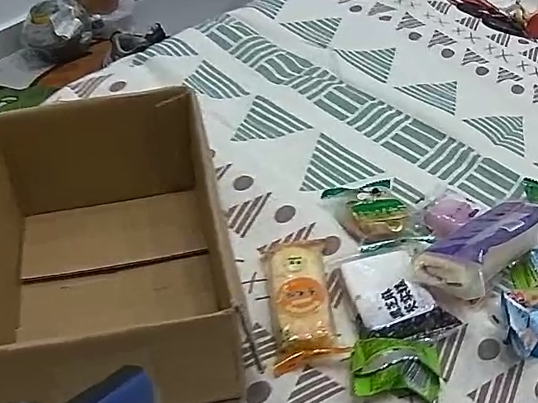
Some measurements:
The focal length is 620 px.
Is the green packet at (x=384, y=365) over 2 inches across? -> No.
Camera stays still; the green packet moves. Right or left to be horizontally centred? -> Left.
